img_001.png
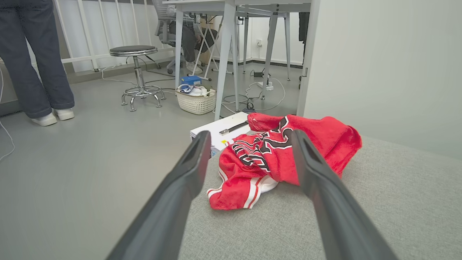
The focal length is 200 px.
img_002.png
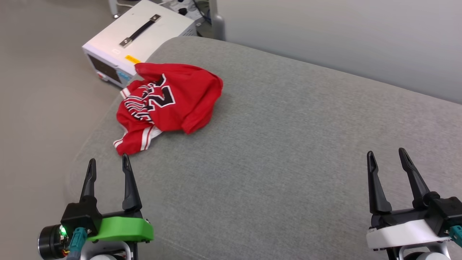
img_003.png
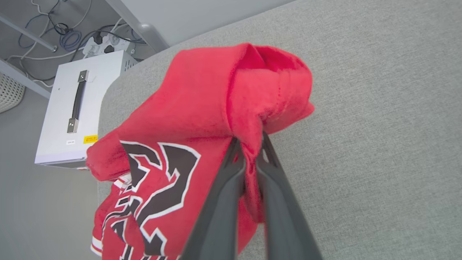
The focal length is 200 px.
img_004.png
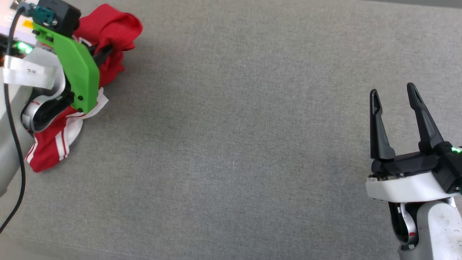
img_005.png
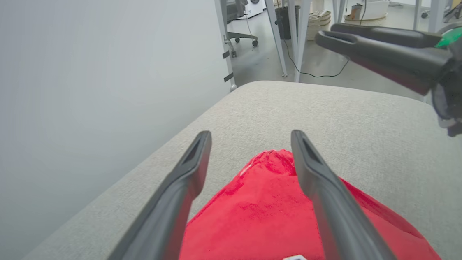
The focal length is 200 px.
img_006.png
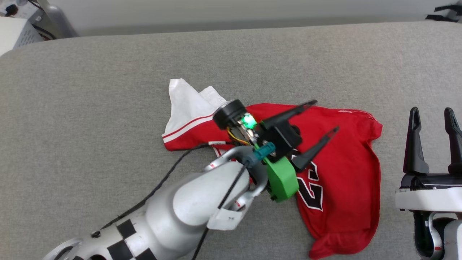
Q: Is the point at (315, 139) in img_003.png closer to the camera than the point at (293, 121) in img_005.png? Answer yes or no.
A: Yes.
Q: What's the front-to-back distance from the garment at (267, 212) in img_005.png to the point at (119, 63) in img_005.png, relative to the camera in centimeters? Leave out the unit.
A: 27.7
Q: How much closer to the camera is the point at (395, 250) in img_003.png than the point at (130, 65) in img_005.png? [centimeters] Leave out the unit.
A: 34.7
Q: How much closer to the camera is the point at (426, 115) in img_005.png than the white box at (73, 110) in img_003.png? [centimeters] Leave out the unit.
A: 23.2
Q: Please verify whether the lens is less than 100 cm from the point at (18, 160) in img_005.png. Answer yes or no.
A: Yes.
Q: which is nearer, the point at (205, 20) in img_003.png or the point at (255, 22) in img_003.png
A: point at (255, 22) in img_003.png
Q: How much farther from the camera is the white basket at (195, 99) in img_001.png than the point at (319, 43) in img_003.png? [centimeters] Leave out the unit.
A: 121.0
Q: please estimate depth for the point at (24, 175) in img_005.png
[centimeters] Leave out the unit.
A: 43.5
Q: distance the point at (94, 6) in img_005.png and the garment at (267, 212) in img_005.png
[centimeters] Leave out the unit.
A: 53.0
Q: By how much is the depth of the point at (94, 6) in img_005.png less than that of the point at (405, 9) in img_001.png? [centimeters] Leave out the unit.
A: 6.4
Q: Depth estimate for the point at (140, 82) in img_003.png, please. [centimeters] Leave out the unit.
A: 32.8
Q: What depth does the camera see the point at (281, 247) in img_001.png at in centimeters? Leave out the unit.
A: 24.4
